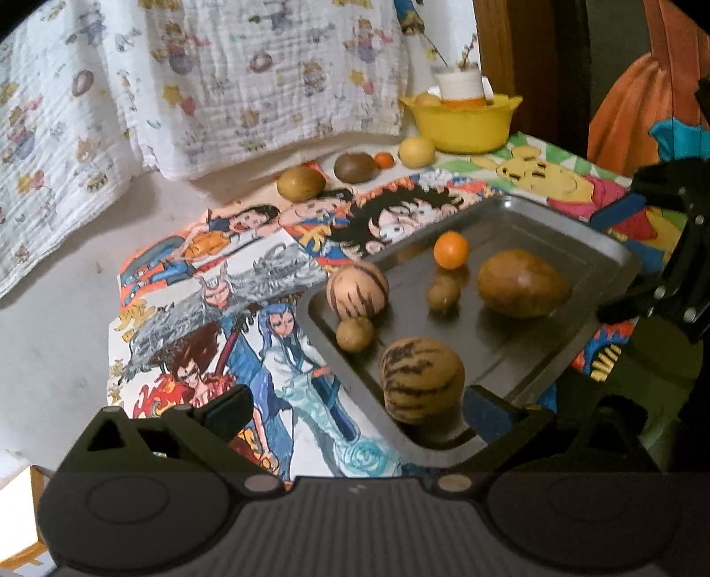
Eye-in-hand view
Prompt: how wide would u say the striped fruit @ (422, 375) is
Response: About 1.9 in, judging by the image.

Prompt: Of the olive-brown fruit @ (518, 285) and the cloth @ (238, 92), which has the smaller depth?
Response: The olive-brown fruit.

